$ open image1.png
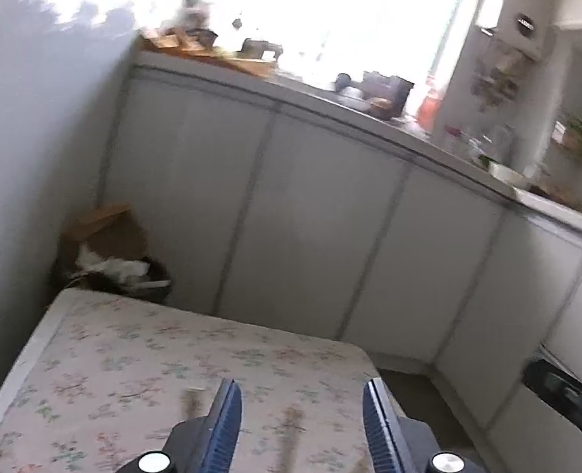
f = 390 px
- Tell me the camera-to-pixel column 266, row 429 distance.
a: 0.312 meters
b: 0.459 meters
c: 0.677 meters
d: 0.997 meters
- b
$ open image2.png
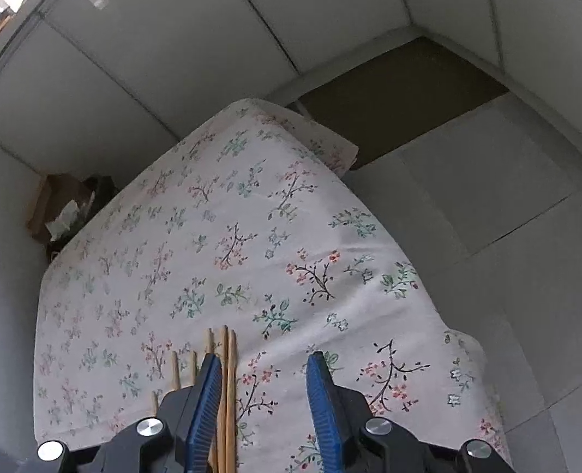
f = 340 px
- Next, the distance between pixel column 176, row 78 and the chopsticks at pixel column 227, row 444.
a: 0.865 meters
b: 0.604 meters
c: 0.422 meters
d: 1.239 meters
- a
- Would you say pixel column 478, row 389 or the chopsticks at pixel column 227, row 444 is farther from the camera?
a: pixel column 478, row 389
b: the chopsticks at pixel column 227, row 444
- b
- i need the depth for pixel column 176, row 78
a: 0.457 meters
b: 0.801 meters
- b
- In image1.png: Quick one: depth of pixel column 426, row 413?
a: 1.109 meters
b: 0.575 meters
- a
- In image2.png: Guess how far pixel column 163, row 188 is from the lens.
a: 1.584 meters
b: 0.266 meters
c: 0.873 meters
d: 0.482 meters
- d
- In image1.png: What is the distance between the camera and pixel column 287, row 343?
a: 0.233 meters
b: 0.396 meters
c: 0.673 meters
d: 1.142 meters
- c
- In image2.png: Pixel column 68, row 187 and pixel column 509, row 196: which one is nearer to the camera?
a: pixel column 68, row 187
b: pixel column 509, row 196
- b
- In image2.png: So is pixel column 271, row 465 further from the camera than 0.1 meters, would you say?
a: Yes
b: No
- a
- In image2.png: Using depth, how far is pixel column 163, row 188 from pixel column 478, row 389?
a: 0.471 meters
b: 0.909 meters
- a
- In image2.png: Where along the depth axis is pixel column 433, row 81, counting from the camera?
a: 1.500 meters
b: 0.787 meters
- b
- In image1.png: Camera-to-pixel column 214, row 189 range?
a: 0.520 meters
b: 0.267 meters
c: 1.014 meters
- c
